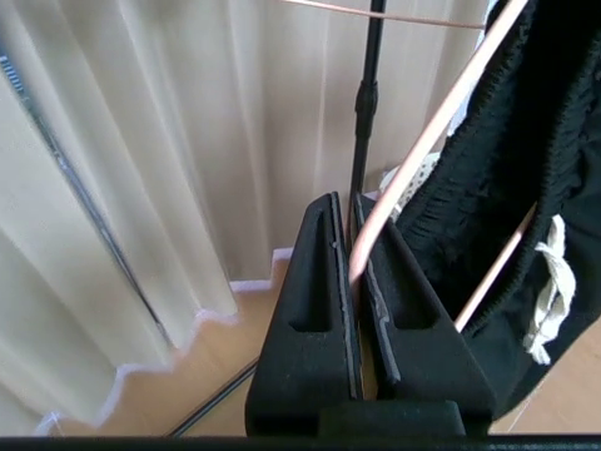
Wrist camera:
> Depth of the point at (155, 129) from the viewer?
69.8 centimeters
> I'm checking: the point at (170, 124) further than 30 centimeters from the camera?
yes
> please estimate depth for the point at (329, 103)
97.8 centimeters
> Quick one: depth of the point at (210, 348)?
121.1 centimeters
